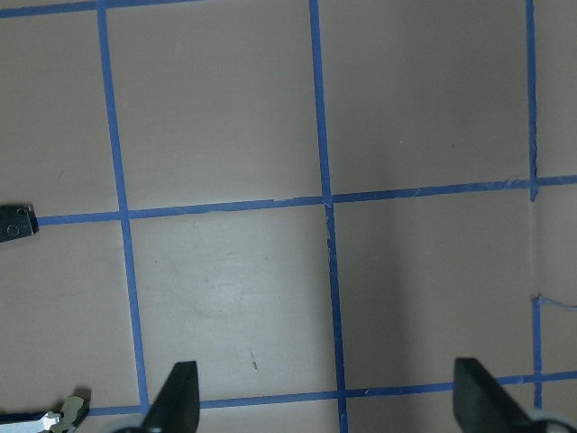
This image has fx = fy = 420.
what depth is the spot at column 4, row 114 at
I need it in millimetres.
483
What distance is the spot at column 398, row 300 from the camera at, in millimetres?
505
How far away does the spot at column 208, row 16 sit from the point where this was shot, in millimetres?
474
